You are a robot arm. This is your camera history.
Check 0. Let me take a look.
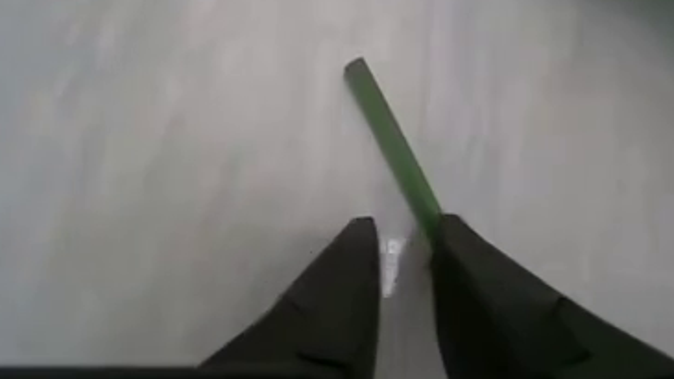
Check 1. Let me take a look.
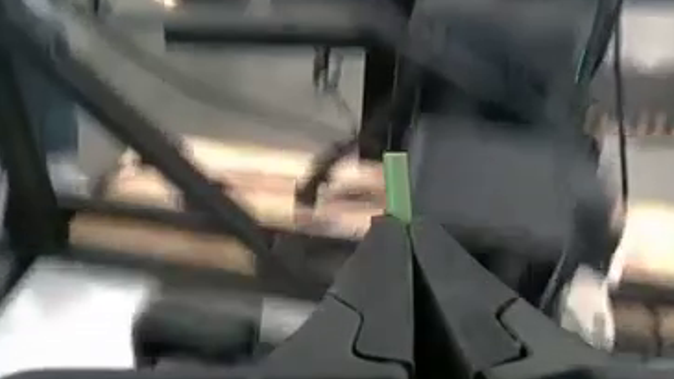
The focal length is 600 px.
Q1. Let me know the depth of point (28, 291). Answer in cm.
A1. 48.6 centimeters

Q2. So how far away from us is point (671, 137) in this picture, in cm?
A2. 216.9 centimeters

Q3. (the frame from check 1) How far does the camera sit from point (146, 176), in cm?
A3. 57.3 centimeters

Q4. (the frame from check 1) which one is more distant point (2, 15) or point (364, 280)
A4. point (2, 15)

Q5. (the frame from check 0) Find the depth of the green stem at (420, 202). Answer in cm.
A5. 11.0 centimeters

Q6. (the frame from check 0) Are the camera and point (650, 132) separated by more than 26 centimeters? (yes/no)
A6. no

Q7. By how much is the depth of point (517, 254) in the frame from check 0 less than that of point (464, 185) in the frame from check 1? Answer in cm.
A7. 10.3 centimeters

